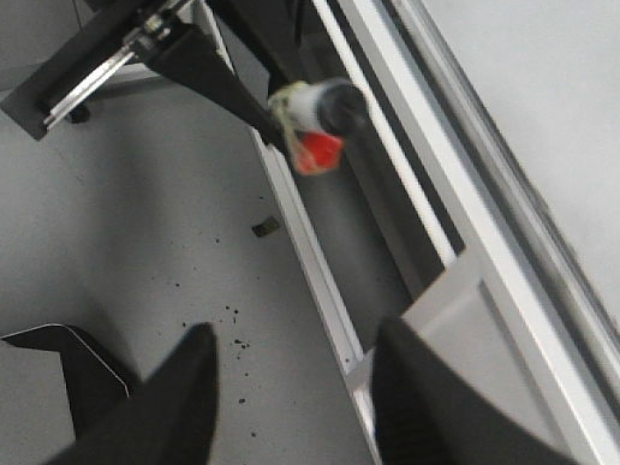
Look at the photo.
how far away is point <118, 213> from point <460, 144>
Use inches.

It comes to 37.9 in.

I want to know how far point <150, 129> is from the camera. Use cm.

127.4 cm.

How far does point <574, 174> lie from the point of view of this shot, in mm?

About 259 mm.

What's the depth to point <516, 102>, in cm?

Its depth is about 28.1 cm.

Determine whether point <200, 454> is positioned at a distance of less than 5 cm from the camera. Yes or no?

No.

